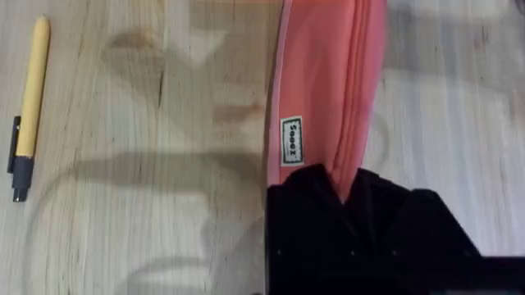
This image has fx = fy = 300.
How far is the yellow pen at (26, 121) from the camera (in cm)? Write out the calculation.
Physical size ~ 14.6 cm
Edges: (16, 202), (40, 16)
Size in pixels = sqrt((40 - 16)**2 + (202 - 16)**2) = 188 px
Depth = focal length * physical size / size in pixels = 300 * 14.6 / 188 = 23.3 cm
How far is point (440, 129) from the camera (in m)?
0.301
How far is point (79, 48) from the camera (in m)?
0.246
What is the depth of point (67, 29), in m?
0.247
